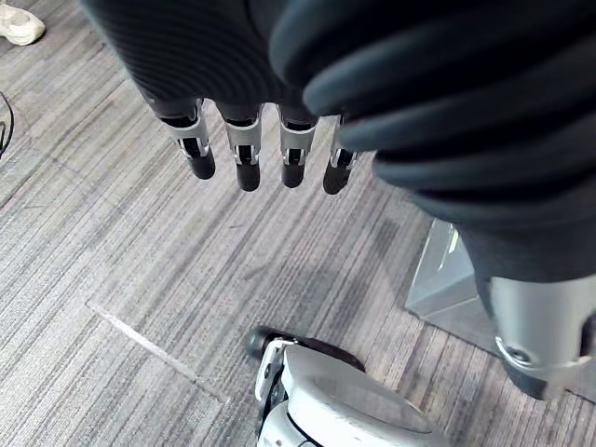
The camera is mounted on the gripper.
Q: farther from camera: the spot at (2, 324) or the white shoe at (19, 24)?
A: The white shoe at (19, 24)
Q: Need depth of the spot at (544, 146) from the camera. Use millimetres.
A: 60 mm
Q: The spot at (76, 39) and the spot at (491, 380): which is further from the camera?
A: The spot at (76, 39)
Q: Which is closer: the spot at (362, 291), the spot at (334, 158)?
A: The spot at (334, 158)
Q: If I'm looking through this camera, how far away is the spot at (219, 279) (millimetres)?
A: 533 mm
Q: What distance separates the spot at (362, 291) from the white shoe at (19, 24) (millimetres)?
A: 1188 mm
